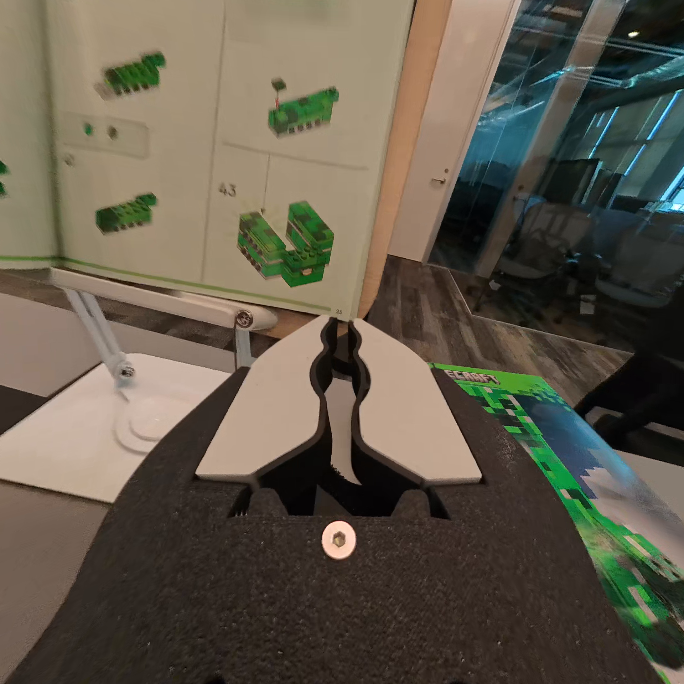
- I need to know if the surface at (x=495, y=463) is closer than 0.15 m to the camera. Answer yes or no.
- Yes
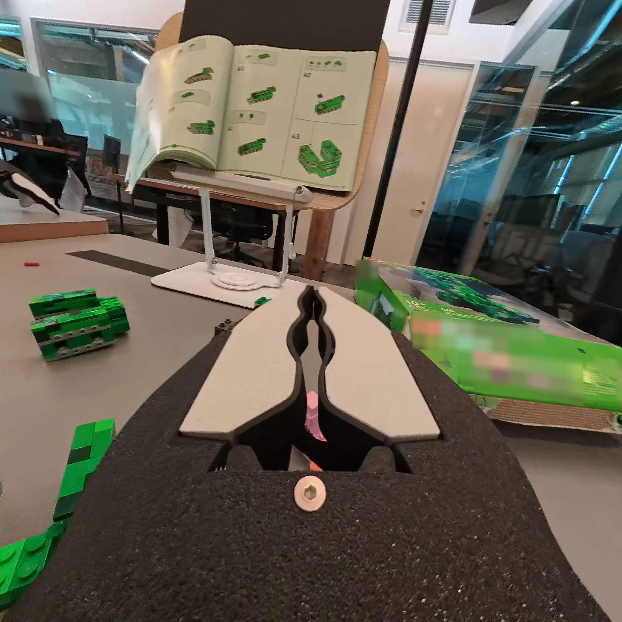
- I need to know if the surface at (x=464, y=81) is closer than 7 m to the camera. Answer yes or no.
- Yes
